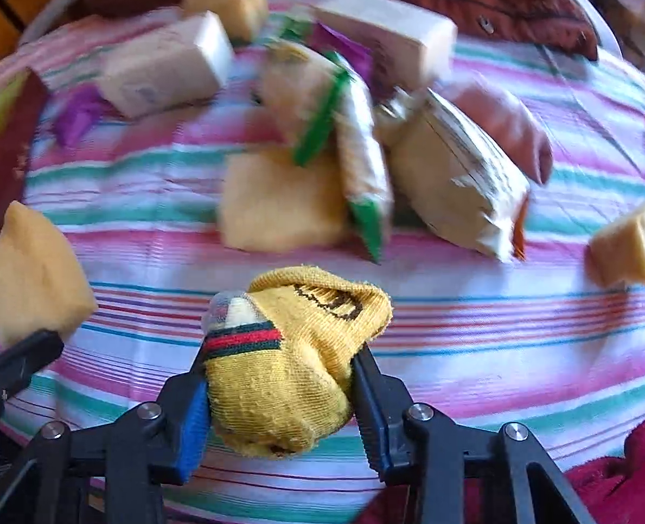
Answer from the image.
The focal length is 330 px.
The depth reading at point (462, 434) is 0.071m.
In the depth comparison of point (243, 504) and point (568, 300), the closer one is point (243, 504).
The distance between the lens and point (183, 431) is 0.067m.
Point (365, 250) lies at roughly 0.205m from the camera.
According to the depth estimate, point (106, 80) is 0.206m from the camera.
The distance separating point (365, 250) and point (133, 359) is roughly 0.166m.
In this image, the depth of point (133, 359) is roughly 0.186m.
